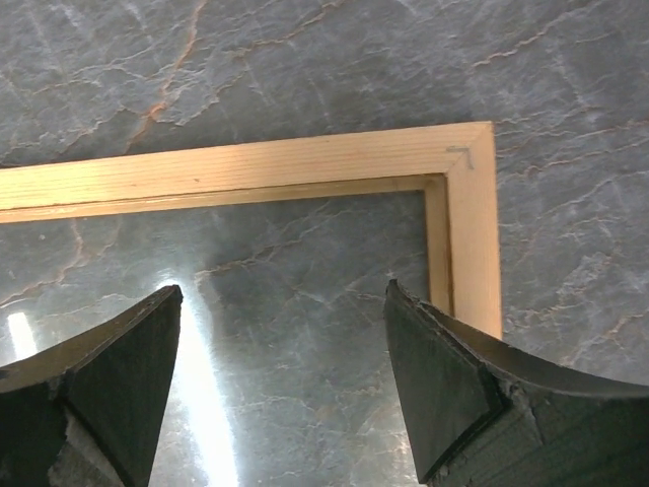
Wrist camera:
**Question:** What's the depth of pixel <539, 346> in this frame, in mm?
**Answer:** That's 166 mm.

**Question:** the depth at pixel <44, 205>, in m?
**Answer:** 0.149 m, roughly.

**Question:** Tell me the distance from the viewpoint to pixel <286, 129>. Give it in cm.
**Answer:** Roughly 16.3 cm.

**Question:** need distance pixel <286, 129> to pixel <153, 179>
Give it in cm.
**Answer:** roughly 5.2 cm

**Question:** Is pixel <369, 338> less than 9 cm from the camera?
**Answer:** no

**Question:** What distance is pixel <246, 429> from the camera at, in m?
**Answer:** The depth is 0.174 m.

